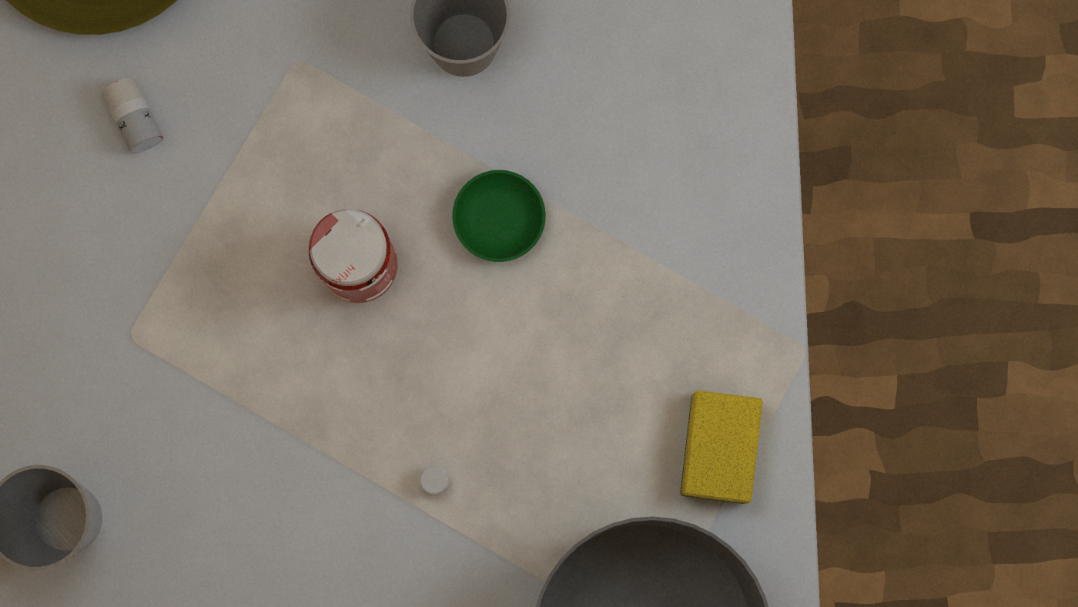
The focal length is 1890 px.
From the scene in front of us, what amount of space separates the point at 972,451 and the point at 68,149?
118.6cm

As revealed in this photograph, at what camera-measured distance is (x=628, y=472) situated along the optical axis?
1.693m

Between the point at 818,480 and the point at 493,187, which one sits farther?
the point at 818,480

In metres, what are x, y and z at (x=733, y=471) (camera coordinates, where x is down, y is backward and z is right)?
(0.147, -1.656, 0.170)

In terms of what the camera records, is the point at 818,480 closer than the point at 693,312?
No

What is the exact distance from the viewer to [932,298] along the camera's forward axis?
2.360 meters

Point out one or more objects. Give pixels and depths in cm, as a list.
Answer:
- cup (460, 32): 173.9 cm

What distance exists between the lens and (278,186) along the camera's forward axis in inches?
67.85

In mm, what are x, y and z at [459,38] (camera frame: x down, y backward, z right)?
(-243, -1739, -73)

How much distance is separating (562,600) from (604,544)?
61mm

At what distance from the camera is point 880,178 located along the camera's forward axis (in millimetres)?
2378

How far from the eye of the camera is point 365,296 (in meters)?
1.671

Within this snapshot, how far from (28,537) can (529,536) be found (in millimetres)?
439

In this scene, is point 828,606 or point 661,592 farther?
point 828,606

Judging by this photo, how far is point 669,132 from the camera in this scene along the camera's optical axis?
5.685 feet

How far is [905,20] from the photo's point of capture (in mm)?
2404

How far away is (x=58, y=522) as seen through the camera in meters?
1.682

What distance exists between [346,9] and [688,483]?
0.535 meters
